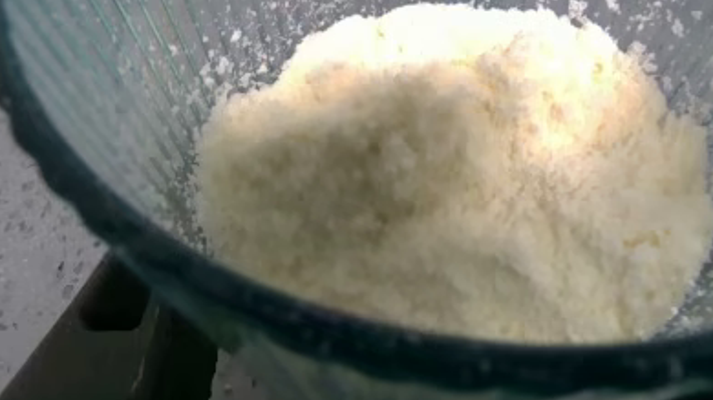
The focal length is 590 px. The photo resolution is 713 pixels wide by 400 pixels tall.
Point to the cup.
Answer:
(68,163)

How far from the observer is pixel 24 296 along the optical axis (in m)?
0.171

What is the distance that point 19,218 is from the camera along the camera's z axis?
0.184 meters

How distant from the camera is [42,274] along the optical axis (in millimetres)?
175

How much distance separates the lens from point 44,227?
18.3 cm

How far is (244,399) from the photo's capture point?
0.156 meters
